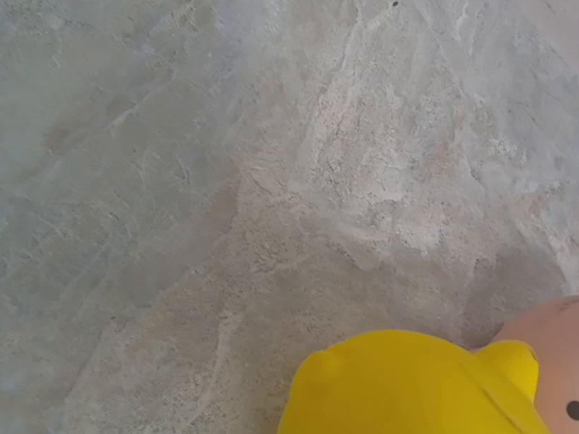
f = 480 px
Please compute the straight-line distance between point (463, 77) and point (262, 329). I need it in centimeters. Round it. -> about 24 centimeters
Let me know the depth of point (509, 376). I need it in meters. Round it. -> about 0.17 meters
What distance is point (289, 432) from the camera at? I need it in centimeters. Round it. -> about 17 centimeters
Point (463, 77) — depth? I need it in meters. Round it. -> about 0.35 meters
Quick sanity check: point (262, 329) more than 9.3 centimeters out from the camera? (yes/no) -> yes
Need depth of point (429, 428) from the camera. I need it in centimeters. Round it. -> about 15 centimeters
